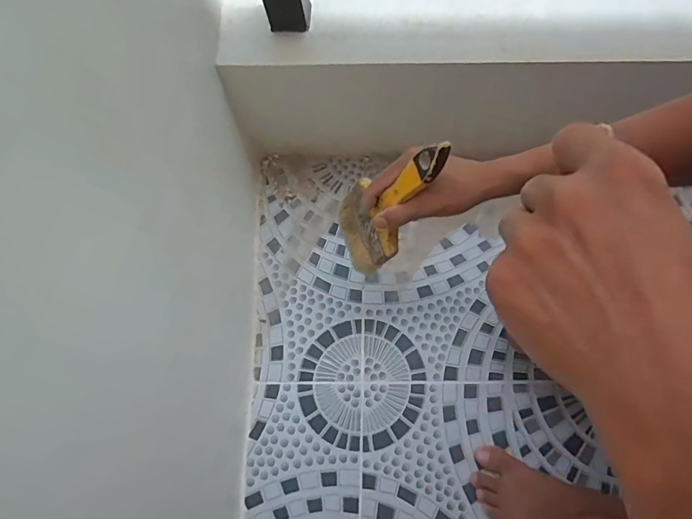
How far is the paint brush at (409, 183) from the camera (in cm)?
46.8
